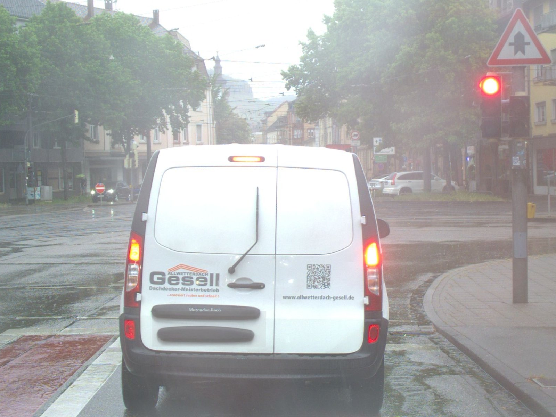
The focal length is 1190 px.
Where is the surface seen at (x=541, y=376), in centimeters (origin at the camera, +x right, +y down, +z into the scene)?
(205, 130, 926)

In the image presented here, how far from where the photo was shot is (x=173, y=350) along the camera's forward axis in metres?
7.46

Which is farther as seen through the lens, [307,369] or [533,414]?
[533,414]

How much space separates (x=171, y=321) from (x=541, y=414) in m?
2.57

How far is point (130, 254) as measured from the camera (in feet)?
24.5

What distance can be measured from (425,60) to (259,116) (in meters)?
55.3

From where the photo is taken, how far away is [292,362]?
7.39 m

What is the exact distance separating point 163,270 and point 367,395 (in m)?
1.51

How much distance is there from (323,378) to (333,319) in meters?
0.37

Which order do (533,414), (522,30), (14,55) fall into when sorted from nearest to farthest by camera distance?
(533,414) → (522,30) → (14,55)

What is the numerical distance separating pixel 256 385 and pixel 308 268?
79cm

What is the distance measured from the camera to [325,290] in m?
7.42

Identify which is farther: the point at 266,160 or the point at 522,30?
the point at 522,30

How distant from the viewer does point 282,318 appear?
292 inches

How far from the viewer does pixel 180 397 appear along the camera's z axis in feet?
24.4

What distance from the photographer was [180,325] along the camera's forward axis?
744cm

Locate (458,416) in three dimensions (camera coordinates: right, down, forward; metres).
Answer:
(1.15, 1.32, 7.59)

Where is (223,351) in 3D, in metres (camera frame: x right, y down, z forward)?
(-0.34, 0.88, 7.39)

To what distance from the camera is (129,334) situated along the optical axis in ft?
24.0

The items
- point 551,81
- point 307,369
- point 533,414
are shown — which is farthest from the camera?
point 551,81

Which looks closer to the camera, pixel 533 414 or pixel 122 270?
pixel 122 270

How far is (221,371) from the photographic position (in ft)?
24.2

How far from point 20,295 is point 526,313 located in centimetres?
893
